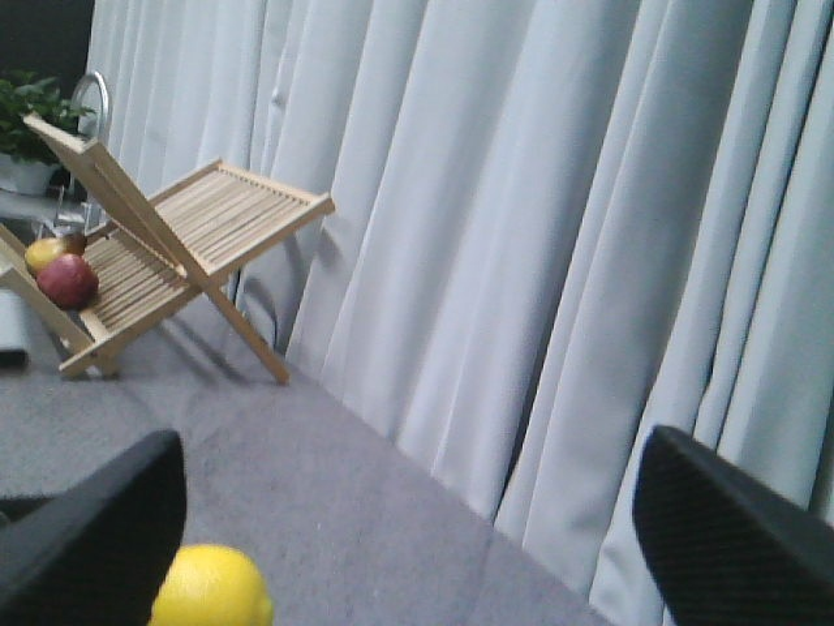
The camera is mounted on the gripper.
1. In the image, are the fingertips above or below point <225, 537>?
The fingertips appear above point <225, 537> in the image.
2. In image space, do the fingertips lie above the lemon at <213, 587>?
Yes.
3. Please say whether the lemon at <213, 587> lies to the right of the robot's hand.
no
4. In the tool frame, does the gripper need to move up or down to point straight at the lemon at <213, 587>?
In the gripper frame, the vertical direction toward the lemon at <213, 587> is down.
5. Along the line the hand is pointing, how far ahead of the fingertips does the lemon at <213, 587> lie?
The forward offset of the lemon at <213, 587> from the gripper's fingertips along the approach axis is 6.9 in.
